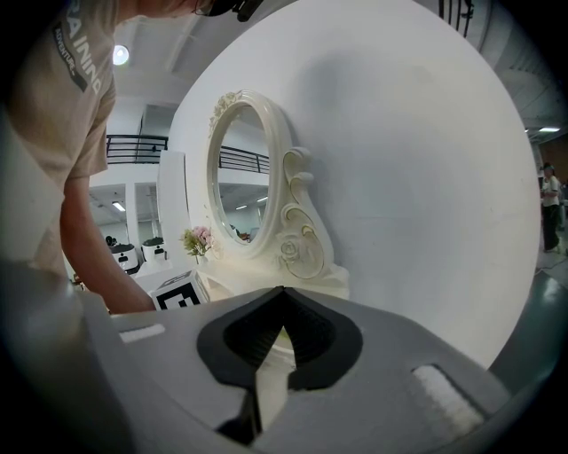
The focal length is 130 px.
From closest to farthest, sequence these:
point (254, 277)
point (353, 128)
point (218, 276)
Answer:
point (353, 128)
point (254, 277)
point (218, 276)

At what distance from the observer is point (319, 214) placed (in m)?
0.318

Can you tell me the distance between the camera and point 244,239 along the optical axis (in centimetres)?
55.5

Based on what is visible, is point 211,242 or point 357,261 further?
point 211,242

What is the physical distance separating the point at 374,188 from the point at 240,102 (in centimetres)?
51.6

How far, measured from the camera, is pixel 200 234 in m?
0.697

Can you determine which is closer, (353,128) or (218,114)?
(353,128)

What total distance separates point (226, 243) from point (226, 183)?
285 mm

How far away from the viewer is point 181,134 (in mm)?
1208

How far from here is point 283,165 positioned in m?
0.297

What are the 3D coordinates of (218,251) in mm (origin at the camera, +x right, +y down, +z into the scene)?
(-332, 136, 637)

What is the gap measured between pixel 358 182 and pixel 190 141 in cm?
138.0

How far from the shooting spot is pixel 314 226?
0.276 m

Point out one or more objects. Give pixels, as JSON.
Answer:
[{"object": "ceiling light", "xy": [122, 56]}]

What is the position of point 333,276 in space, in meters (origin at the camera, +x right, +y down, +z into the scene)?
(0.105, 0.111, 0.268)

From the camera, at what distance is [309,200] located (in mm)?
297

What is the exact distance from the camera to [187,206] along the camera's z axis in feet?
3.679

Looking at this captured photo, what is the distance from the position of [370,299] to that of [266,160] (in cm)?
46.5
